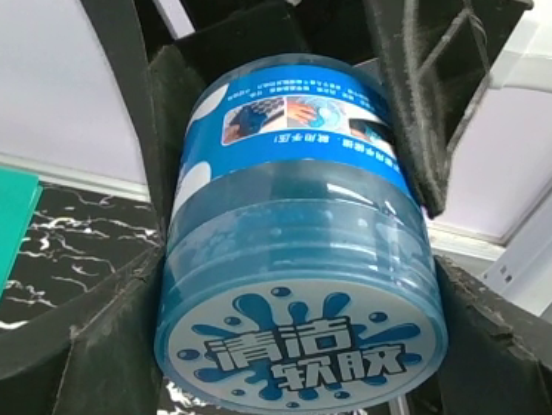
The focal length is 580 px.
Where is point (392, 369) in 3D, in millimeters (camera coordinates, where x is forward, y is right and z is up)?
(126, 26, -35)

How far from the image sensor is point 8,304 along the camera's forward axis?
0.579m

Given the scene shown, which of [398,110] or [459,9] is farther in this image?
[459,9]

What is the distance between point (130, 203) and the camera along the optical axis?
2.401 feet

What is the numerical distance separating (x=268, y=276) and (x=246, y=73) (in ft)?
0.214

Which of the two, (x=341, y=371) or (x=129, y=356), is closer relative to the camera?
(x=129, y=356)

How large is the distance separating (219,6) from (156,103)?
56 millimetres

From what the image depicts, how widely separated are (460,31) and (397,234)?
0.084 meters

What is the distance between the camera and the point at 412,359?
0.123 meters

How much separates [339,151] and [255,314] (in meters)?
0.039

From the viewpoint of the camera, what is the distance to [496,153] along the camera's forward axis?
2.765 ft

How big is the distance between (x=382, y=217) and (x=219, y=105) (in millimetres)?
53

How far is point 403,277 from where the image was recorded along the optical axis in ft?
0.360

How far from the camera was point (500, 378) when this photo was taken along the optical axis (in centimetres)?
9.1

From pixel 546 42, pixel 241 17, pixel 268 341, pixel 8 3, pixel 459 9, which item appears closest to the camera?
pixel 268 341

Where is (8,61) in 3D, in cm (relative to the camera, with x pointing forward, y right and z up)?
(68.4, -31.1, 17.0)

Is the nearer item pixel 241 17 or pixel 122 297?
pixel 122 297

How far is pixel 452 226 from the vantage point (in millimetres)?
930

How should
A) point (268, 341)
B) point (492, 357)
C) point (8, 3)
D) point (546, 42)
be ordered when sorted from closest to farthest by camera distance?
point (492, 357) < point (268, 341) < point (546, 42) < point (8, 3)

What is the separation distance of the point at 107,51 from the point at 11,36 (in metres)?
0.559

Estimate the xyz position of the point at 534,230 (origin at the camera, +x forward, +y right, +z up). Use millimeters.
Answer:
(503, 232, -21)

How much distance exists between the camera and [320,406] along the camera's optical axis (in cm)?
14.0

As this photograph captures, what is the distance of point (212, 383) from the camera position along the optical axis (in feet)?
0.432
